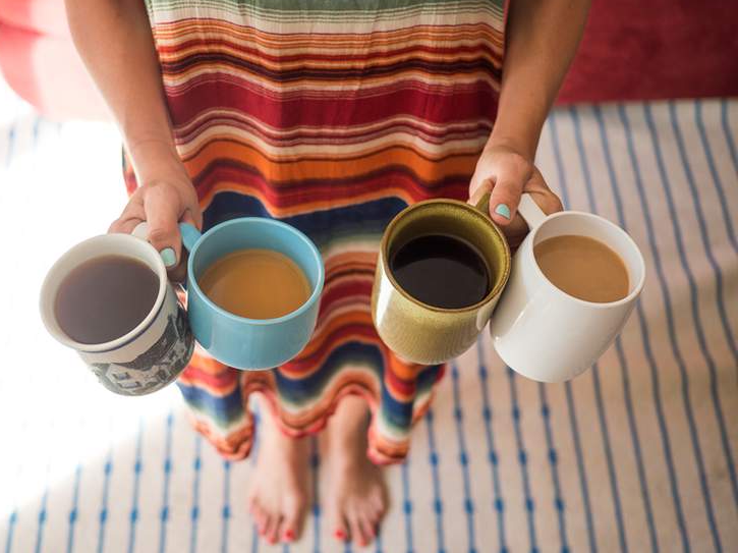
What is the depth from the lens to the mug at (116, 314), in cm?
53.8
